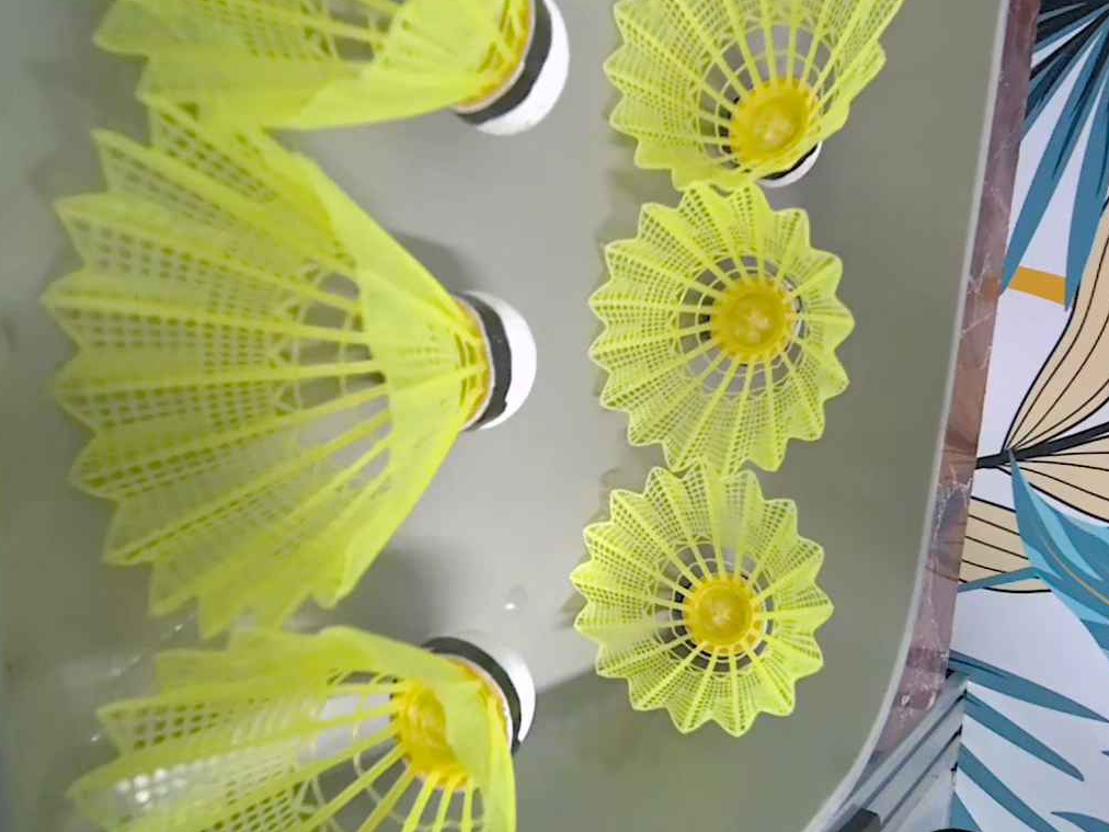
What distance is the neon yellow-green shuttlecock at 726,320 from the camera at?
20.2cm
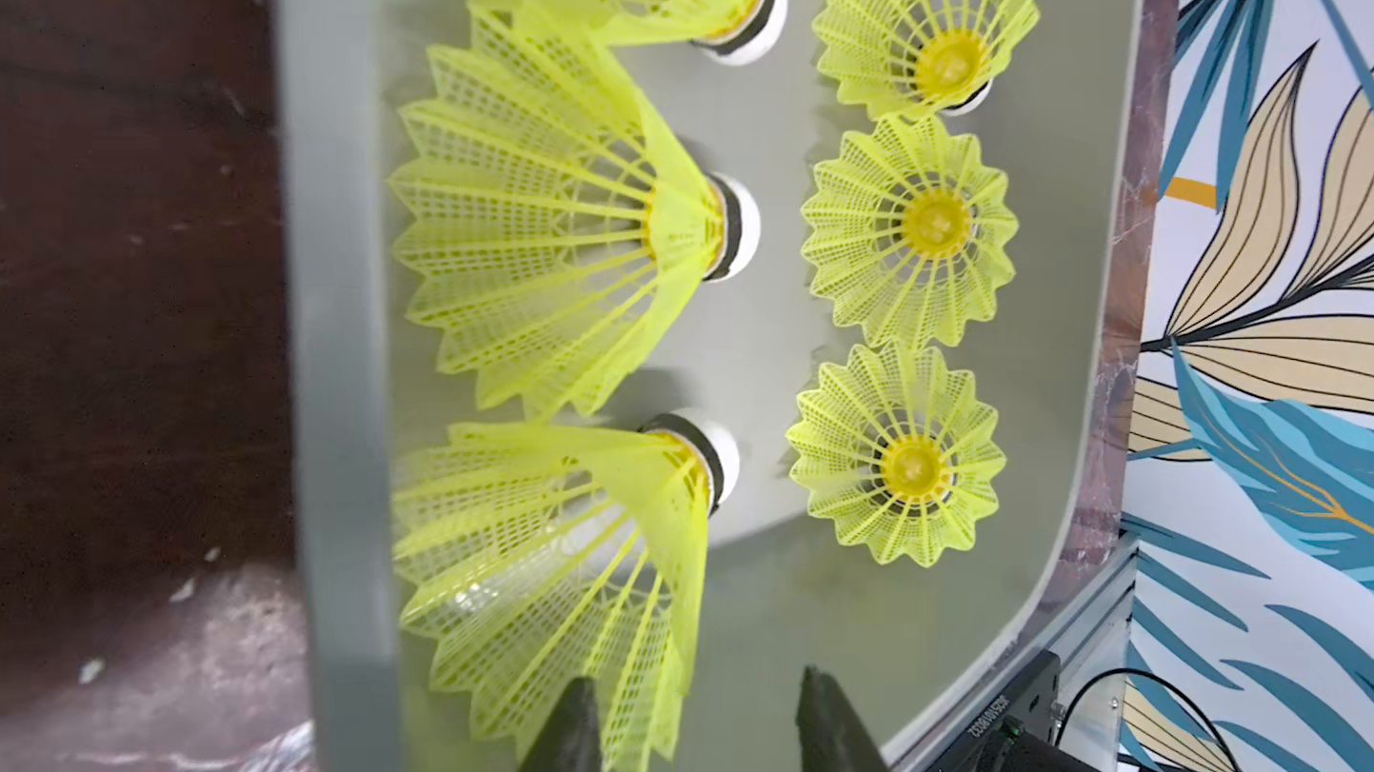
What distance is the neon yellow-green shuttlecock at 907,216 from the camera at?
21.8cm
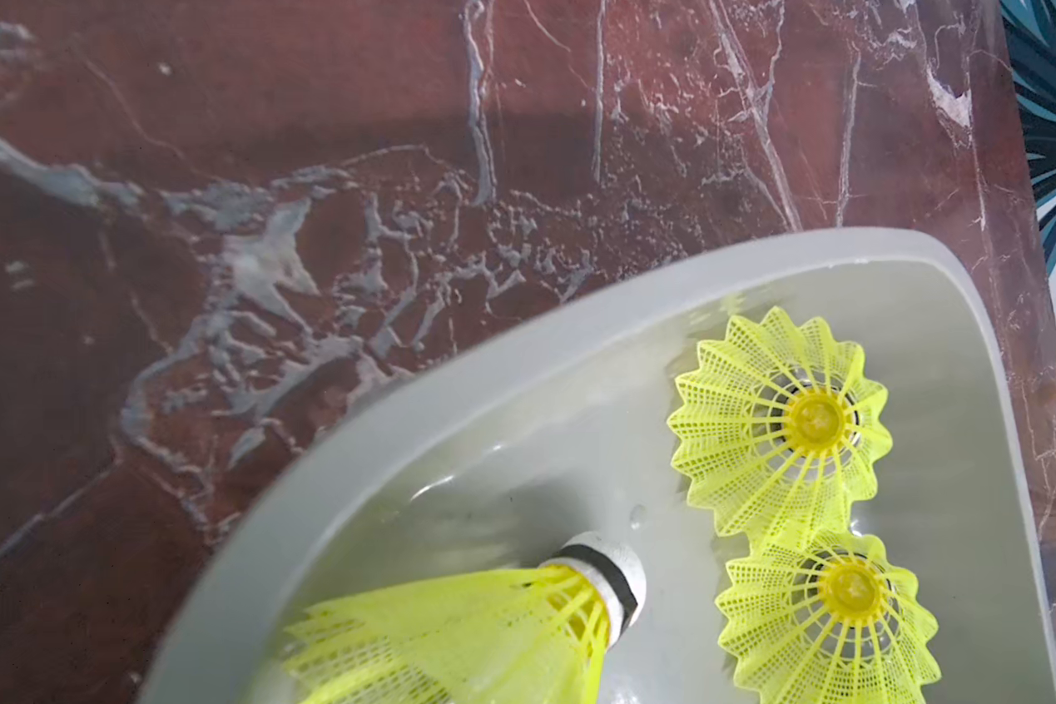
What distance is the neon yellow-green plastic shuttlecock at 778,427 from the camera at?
17.5cm
